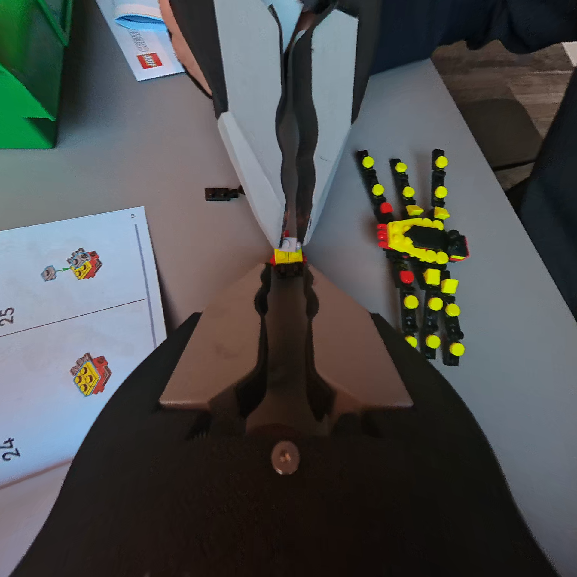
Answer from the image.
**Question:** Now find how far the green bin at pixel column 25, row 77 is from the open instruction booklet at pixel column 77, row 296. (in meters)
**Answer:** roughly 0.110 m

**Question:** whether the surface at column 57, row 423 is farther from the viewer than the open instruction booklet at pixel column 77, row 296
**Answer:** no

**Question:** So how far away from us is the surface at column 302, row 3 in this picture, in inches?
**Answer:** 4.3 in from the camera.

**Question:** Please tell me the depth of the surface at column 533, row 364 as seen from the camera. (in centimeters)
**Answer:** Approximately 16.9 cm.

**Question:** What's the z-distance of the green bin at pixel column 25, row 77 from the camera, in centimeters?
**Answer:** Close to 11.9 cm.

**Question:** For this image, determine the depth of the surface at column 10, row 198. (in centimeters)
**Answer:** It's roughly 14.8 cm from the lens.

